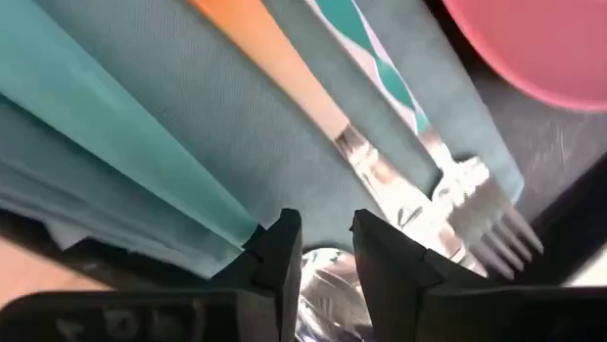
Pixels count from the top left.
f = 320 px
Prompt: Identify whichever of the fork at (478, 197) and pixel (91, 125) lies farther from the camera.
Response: The fork at (478, 197)

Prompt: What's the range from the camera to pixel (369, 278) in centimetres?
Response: 8.6 centimetres

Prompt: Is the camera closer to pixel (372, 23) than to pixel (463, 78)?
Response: Yes

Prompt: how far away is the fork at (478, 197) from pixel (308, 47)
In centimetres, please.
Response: 10.9 centimetres

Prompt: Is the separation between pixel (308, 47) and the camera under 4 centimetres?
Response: No

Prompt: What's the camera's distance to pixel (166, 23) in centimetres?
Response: 8.9 centimetres

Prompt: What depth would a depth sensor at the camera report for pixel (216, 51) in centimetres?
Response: 9.6 centimetres

